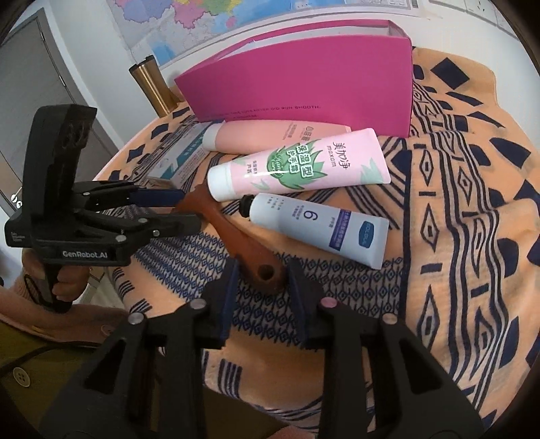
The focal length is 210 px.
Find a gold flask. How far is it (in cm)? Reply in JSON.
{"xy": [152, 84], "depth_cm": 44.3}
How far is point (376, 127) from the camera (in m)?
0.172
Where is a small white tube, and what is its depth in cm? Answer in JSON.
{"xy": [320, 229], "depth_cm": 12.1}
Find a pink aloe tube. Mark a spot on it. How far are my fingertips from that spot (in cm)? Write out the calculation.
Where the fingertips would meet: pixel (263, 269), depth ≈ 12.9 cm
Pink aloe tube: pixel (297, 165), depth ≈ 15.0 cm
Forward = object depth - fingertip depth = 15.0 - 12.9 = 2.1 cm
Right of the fingertips ≈ 2.5 cm
Down from the fingertips ≈ -7.1 cm
Total distance = √(forward² + right² + down²) = √(2.1² + 2.5² + (-7.1)²) = 7.8 cm
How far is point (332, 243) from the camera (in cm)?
11.6
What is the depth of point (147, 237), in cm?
13.1
